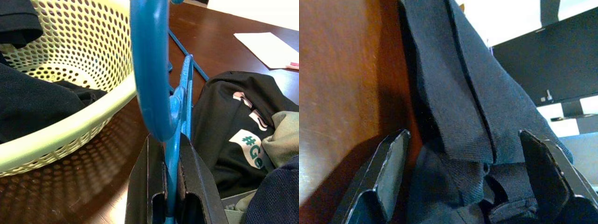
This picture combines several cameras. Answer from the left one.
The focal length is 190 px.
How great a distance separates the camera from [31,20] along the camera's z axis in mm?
266

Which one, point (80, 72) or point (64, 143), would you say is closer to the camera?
point (64, 143)

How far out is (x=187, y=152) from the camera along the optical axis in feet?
0.252

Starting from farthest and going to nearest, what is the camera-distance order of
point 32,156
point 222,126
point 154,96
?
1. point 222,126
2. point 32,156
3. point 154,96

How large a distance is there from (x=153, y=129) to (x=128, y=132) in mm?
180

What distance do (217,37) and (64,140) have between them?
1.274 ft

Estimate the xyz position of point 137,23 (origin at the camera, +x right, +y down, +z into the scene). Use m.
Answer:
(-0.003, -0.019, 0.044)

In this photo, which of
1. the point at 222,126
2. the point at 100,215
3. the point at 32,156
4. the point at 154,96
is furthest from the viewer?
the point at 222,126

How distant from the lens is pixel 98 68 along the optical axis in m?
0.298

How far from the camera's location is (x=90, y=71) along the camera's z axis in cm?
29.8

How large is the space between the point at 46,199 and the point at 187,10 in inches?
18.95

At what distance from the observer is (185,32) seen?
40.7cm

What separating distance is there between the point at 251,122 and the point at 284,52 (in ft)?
0.845

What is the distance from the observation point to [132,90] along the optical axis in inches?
4.97

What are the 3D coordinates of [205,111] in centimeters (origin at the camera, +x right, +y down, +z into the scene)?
(6.7, 0.6, 22.9)

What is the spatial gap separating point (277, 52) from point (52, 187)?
0.443 metres

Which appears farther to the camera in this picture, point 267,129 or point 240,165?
point 267,129

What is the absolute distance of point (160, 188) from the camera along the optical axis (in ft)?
0.210

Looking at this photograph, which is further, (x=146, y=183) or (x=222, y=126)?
(x=222, y=126)

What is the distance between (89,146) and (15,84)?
9.3 cm

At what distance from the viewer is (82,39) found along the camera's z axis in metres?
0.295

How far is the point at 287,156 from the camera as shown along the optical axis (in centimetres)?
17.5

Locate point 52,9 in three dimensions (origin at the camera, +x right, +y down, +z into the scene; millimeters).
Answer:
(-140, -141, 280)
